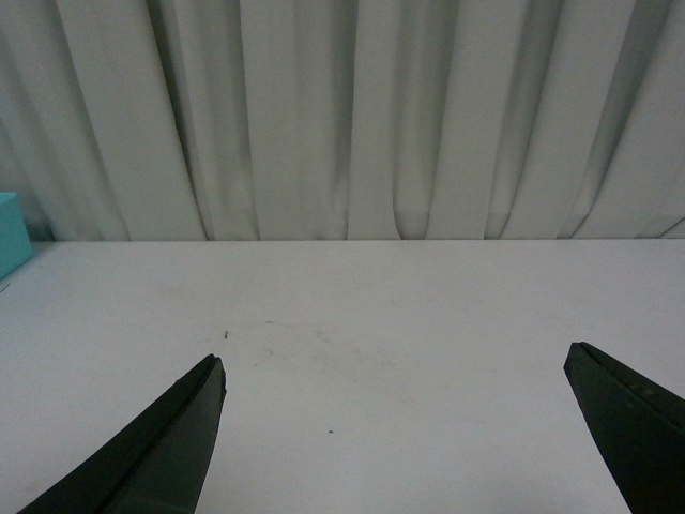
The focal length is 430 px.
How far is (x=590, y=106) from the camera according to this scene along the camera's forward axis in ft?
1.73

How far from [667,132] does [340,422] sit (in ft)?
1.81

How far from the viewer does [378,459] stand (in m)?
0.36

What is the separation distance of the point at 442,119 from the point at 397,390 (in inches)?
13.93

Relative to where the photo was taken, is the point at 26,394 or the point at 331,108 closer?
the point at 26,394

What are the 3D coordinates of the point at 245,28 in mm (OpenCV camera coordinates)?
(-107, -257, 465)

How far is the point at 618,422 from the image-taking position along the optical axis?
0.08 m

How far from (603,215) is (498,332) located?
276mm

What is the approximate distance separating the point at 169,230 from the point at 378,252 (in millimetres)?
323

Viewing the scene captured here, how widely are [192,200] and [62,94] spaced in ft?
0.64

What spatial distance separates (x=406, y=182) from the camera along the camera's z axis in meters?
0.60

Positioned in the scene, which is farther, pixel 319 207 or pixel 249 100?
pixel 319 207

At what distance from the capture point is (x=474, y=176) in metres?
0.58

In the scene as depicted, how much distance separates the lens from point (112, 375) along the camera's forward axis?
452 mm

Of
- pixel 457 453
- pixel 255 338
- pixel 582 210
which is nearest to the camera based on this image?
pixel 457 453

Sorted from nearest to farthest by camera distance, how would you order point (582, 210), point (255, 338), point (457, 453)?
point (457, 453), point (255, 338), point (582, 210)

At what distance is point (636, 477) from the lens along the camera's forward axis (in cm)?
8.0

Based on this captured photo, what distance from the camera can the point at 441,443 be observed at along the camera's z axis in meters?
0.38

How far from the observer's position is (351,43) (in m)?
0.50

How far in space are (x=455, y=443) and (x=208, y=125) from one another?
0.47 meters

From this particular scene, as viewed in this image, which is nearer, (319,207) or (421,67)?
(421,67)

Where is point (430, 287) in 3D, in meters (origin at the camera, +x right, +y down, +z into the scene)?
(0.117, 0.034, 0.569)

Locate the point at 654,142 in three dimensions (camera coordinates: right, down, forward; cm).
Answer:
(40.8, -15.6, 55.3)
